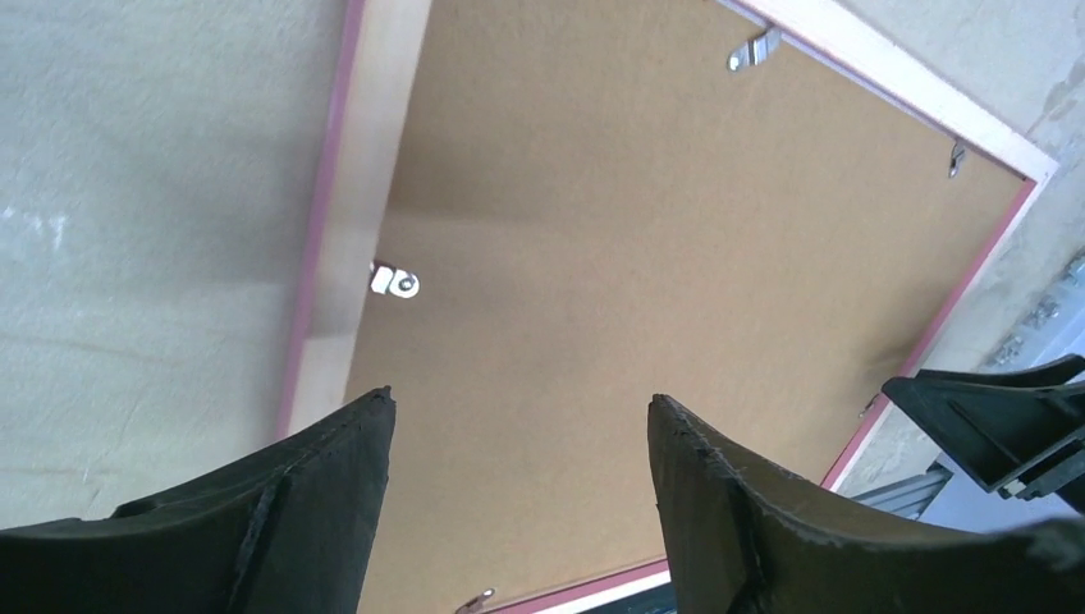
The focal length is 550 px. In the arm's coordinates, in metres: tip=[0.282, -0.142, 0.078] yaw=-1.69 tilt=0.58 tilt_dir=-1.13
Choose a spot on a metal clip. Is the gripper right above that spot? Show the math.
Metal clip: pixel (751, 54)
Spot straight below the gripper: (446, 304)
Offset right in the picture ≈ 0.125 m
Offset up in the picture ≈ 0.075 m
Picture right, in the arm's axes = (cos(yaw), sin(yaw)) = (cos(-1.69), sin(-1.69)) = (-0.119, -0.993)
Picture up, in the arm's axes = (-sin(yaw), cos(yaw)) = (0.993, -0.119)
Move = offset right × picture right + offset up × picture up = 0.125 × (-0.119, -0.993) + 0.075 × (0.993, -0.119) = (0.060, -0.133) m
Target = tip + move = (0.282, -0.142) + (0.060, -0.133) = (0.342, -0.275) m
Length of the move = √(0.060² + (-0.133)²) = 0.146 m
Lined up (within 0.02 m)? 0.146 ≥ 0.02, so no
